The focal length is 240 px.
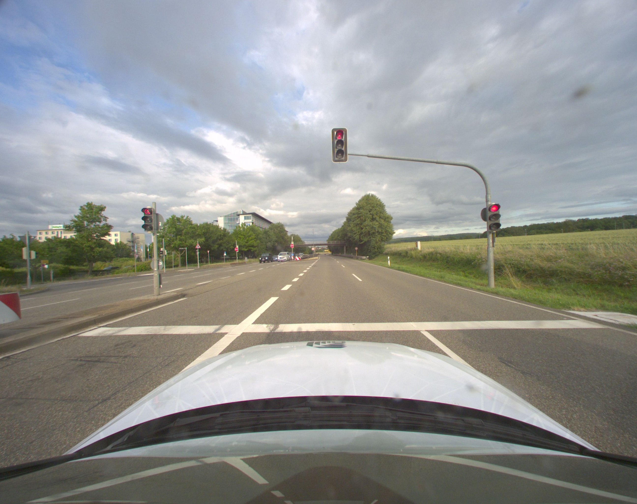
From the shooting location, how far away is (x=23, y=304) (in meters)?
4.45

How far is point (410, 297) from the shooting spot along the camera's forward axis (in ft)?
25.6

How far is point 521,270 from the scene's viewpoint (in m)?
12.2

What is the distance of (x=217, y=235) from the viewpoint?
2210 inches

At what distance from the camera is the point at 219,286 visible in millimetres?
11411

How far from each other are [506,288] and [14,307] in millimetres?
13007

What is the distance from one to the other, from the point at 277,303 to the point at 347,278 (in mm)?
7000

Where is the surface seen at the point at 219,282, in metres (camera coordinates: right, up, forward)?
(-5.79, -1.77, 13.31)

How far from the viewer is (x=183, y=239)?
48.3 m

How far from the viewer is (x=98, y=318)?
5514 millimetres

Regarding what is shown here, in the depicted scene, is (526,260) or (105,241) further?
(105,241)

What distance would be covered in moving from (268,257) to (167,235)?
801 inches

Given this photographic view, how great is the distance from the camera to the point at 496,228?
9.86 metres

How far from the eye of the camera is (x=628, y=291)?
25.1 ft

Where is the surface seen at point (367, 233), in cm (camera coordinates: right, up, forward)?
(867, 320, 4673)

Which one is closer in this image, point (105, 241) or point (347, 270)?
point (347, 270)

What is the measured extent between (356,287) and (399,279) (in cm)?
370

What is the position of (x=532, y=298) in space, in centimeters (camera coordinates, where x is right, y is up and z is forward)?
(626, -141, 713)

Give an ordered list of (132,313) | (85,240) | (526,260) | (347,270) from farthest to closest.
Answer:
(85,240), (347,270), (526,260), (132,313)

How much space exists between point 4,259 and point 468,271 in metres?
68.0

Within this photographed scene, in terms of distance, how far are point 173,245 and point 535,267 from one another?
53.3 m

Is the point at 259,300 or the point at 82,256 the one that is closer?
the point at 259,300

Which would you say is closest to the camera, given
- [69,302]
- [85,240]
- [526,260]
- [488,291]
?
[488,291]
